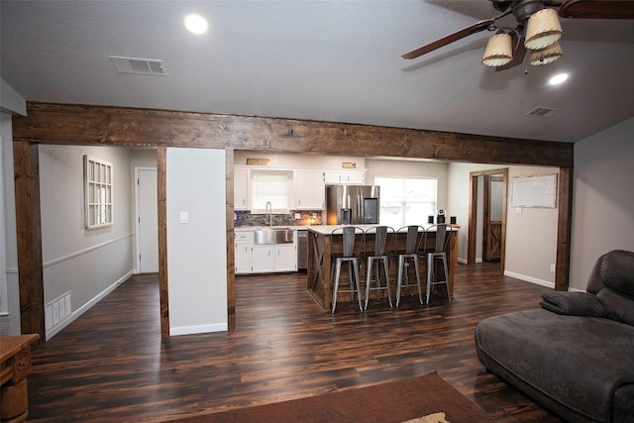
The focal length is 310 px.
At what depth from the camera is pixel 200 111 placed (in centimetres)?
322

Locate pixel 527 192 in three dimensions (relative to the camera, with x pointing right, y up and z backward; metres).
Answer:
(3.90, 0.35, -5.67)

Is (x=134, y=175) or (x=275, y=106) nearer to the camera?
(x=275, y=106)

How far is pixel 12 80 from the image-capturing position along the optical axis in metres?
2.64

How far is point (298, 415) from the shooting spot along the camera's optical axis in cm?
193

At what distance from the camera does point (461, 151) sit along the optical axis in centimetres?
429

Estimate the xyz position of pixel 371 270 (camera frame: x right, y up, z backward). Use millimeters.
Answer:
(802, -867, -4473)

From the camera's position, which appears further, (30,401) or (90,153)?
(90,153)

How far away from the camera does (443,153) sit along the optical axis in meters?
4.18

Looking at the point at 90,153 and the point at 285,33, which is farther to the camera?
the point at 90,153

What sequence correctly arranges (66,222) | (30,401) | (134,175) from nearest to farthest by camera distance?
(30,401)
(66,222)
(134,175)

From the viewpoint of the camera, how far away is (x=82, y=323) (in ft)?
11.8

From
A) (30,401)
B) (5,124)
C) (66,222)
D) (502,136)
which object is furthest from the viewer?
(502,136)

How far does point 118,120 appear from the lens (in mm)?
3076

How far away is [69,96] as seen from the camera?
289 centimetres

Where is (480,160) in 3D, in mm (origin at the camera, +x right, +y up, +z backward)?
(2393, 737, -4473)

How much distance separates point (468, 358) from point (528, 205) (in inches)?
158

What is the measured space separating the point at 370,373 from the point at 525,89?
3390mm

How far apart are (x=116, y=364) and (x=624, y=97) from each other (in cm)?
627

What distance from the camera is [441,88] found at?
3229 mm

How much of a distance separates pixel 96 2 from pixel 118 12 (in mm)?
120

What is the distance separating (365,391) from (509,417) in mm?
976

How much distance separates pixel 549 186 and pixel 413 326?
3.82 meters
